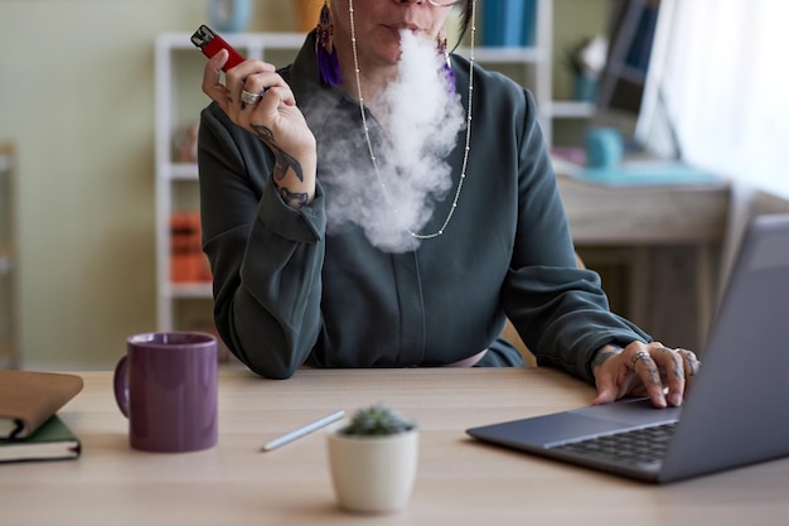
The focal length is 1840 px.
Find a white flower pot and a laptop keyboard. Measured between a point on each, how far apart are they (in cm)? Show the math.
White flower pot: pixel (373, 471), depth ≈ 159.9 cm
Laptop keyboard: pixel (625, 445), depth ≈ 180.4 cm
Offset in the image plane ≈ 24.5 cm
Depth offset = 180.4 - 159.9 = 20.5 cm
Total distance = √(offset in the image plane² + depth offset²) = √(24.5² + 20.5²) = 31.9 cm
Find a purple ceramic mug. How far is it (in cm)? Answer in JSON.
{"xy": [169, 391], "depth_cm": 177.5}
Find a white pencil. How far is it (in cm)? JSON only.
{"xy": [304, 430], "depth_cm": 185.7}
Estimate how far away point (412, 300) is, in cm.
238.7
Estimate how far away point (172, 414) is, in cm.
178.2
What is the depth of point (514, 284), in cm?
242.3
